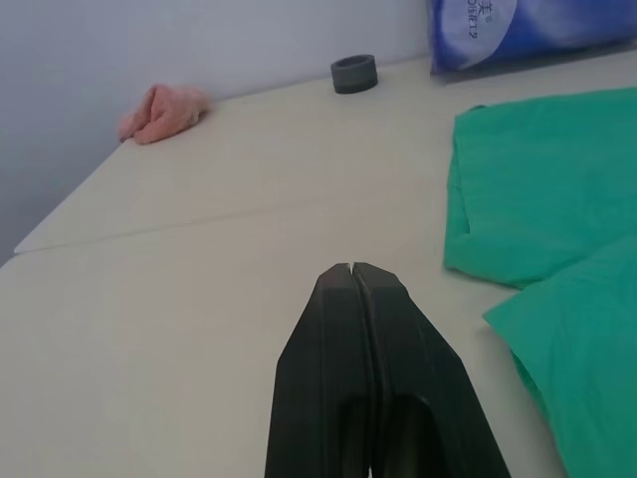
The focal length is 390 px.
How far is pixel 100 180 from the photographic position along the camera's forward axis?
1.623ft

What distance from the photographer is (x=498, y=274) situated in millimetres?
204

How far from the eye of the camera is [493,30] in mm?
440

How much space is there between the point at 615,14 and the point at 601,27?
1.5 centimetres

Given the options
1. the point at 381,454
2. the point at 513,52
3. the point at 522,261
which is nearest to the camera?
the point at 381,454

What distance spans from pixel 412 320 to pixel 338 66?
532 millimetres

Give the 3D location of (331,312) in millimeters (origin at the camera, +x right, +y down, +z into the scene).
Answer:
(2, 13, 71)

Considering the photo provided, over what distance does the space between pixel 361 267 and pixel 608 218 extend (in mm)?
197

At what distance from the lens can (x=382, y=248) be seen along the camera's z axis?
9.85 inches

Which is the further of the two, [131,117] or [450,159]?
[131,117]

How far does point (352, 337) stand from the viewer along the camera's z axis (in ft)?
0.216

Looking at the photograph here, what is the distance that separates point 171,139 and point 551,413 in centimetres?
54.0

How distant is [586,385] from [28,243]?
480 mm

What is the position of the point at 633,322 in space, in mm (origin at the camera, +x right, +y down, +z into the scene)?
(121, 32, 149)

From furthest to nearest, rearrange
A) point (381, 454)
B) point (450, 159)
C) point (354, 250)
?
point (450, 159) → point (354, 250) → point (381, 454)

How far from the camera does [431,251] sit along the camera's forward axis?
237mm

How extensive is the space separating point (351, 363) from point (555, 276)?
14.9 cm

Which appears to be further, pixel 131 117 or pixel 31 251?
pixel 131 117

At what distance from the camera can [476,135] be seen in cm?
31.9

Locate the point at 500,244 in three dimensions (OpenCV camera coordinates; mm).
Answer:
(98, 2, 210)

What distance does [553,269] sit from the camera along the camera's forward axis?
0.628 ft

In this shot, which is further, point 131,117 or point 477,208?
point 131,117

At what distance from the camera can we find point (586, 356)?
14.0 cm
